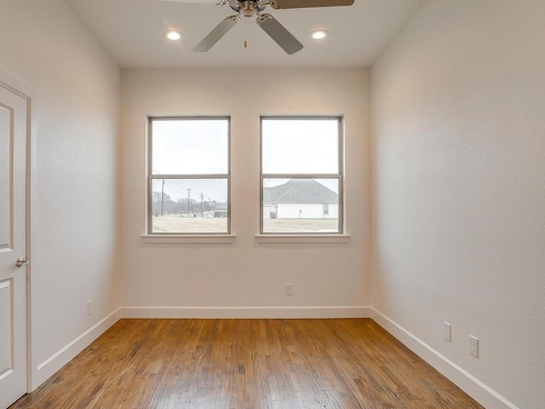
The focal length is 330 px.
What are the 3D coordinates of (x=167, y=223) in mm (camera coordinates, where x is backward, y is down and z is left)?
(-3803, 235, 1270)

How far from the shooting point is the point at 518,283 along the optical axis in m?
1.92

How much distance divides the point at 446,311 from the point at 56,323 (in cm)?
295

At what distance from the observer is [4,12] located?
1.91 metres

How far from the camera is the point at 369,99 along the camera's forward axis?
3961mm

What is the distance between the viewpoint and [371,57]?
3739mm

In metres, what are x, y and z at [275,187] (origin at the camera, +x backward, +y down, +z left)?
(-3.92, -0.20, -0.03)

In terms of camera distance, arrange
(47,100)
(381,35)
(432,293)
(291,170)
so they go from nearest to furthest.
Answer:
(47,100)
(432,293)
(381,35)
(291,170)

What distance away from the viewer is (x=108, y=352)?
267 centimetres

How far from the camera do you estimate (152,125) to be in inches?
152

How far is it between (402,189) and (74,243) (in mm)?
2985

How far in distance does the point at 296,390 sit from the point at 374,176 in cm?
248

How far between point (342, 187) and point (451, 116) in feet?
5.25

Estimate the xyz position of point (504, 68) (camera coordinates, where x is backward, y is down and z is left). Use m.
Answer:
(-2.06, -0.79, -1.34)

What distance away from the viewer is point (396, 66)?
3.35 m

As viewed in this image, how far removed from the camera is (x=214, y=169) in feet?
12.7

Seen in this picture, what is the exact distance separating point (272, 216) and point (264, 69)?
67.1 inches

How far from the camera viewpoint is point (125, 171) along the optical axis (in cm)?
367

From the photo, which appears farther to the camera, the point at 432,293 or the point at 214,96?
the point at 214,96

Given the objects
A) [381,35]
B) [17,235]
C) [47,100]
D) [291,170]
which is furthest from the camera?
[291,170]

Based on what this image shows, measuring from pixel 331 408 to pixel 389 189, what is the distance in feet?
7.22

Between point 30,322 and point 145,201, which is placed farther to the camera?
point 145,201

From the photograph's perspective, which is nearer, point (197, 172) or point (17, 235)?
point (17, 235)
